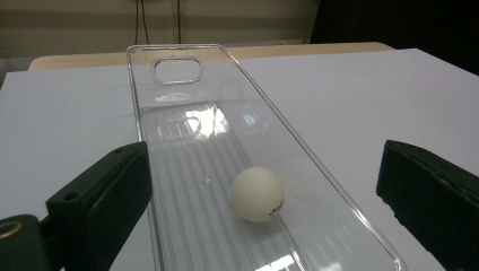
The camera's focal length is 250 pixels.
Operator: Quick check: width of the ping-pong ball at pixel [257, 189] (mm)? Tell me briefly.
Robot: The width of the ping-pong ball at pixel [257, 189] is 38 millimetres.
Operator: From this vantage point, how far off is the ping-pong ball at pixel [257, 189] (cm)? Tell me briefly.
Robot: From the viewpoint of this photo, the ping-pong ball at pixel [257, 189] is 17.1 centimetres away.
